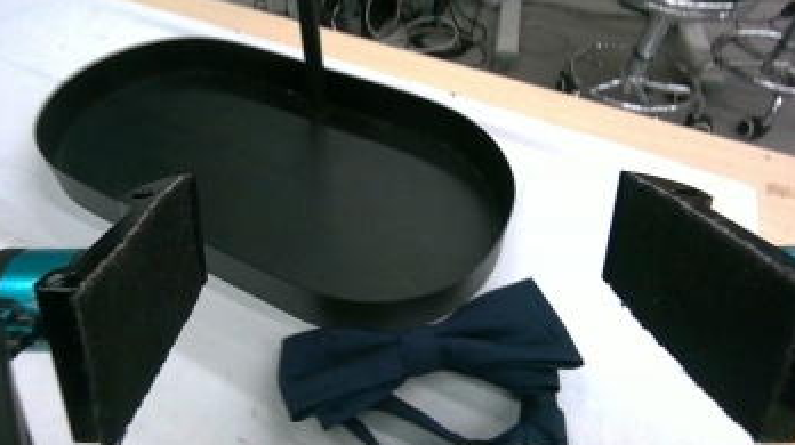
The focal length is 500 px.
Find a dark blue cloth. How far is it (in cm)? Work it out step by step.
Pixel: (501, 343)
Endpoints: (279, 366), (579, 366)
Apparent size = 579 − 279 = 300 px
Actual size ≈ 11.7 cm
Depth = focal length × actual size / apparent size = 500 × 11.7 / 300 = 19.5 cm
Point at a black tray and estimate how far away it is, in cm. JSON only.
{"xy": [357, 197], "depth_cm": 29.3}
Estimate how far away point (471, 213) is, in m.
0.283
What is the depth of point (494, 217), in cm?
27.7
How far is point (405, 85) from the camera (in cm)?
38.2
